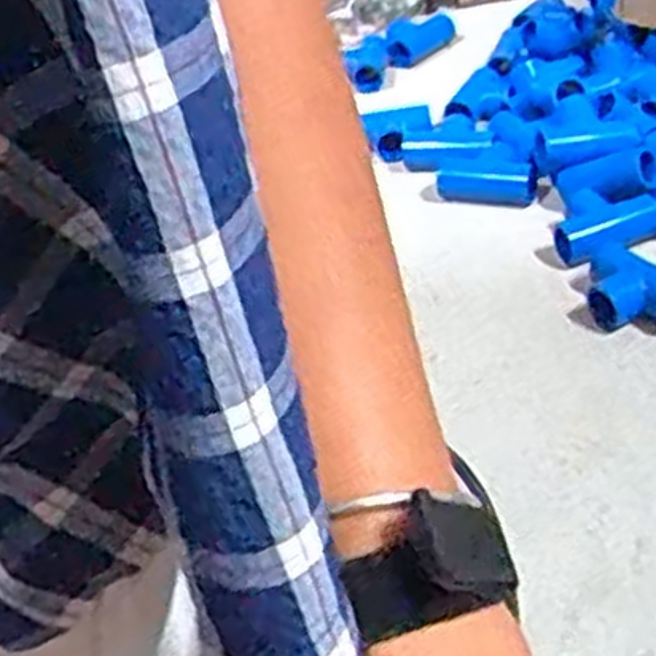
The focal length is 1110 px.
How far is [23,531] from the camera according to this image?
0.284 m

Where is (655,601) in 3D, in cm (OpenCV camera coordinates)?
(13.2, 11.1, 44.1)

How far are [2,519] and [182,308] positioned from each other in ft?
0.393

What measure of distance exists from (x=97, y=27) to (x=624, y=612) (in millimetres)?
354

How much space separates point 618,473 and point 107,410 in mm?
300

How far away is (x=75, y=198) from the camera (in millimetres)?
223

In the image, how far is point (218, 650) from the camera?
0.755ft

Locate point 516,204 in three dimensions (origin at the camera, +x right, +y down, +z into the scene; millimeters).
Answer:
(122, -80, 707)

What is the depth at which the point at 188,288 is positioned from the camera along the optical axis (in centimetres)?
18.3

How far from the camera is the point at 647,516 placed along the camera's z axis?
1.568ft

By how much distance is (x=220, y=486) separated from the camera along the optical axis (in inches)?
7.93

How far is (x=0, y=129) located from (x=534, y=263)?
0.490 meters

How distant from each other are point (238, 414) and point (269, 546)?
2.8 centimetres

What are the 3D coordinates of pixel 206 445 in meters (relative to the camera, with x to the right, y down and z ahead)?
(-0.021, 0.020, 0.198)

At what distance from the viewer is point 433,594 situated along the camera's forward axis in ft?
0.866

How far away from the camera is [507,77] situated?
81.9 cm

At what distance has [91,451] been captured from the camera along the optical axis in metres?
0.280
